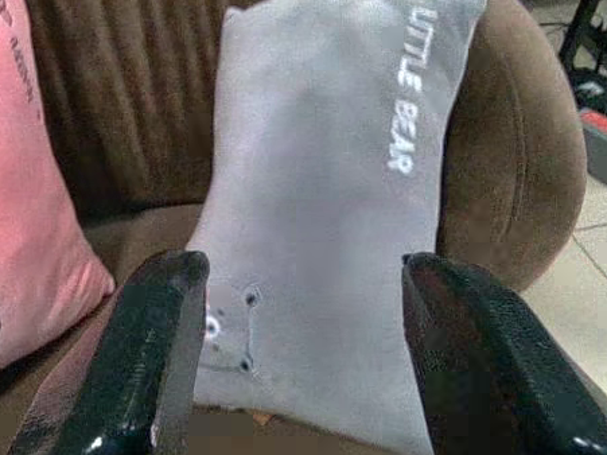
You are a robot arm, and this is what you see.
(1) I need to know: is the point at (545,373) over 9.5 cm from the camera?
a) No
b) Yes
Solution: a
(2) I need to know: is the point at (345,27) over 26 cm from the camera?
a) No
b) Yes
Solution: b
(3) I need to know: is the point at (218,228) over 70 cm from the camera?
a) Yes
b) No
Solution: b
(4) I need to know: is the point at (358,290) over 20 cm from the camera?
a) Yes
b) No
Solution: a
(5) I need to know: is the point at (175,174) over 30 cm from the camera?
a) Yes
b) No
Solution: a
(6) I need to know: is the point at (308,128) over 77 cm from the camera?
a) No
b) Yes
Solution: a
